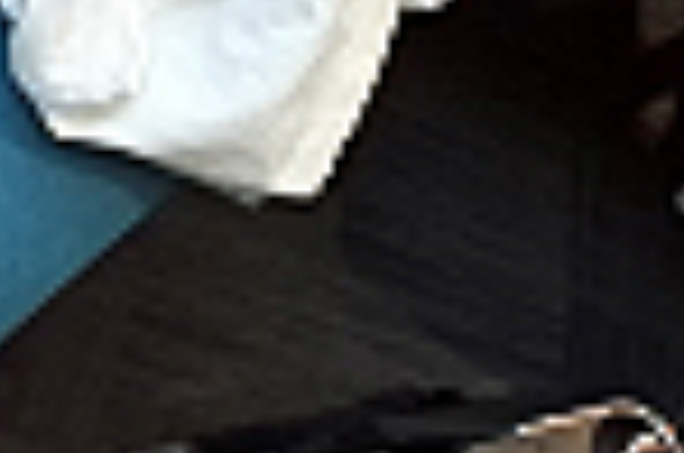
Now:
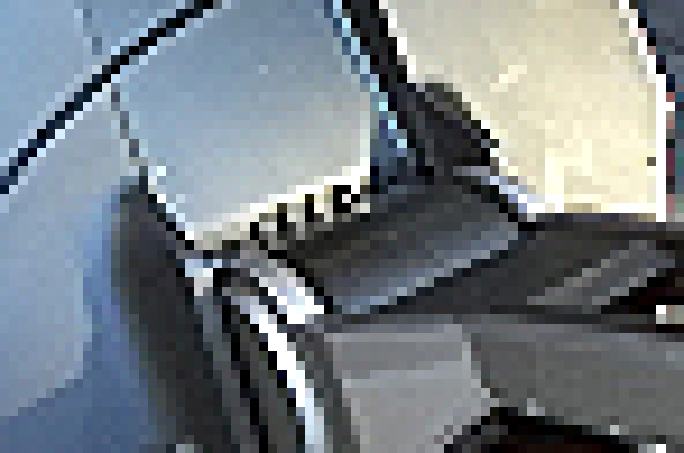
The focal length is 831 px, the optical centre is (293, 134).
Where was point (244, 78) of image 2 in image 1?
out of view
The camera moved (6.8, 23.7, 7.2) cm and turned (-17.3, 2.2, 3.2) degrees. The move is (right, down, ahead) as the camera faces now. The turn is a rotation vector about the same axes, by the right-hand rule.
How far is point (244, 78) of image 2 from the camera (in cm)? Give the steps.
In image 1: out of view, so can't triangulate
Depth ≈ 51.3 cm
